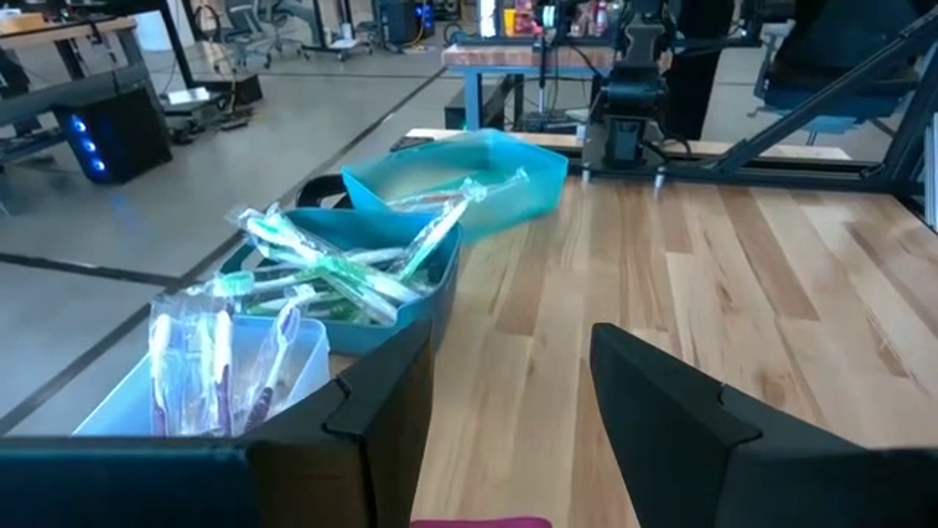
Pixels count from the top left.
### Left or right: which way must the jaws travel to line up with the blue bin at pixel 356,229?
left

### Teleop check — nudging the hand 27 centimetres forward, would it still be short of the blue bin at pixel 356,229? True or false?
true

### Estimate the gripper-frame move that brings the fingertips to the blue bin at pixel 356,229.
left by 13.3 centimetres, down by 7.8 centimetres, forward by 38.8 centimetres

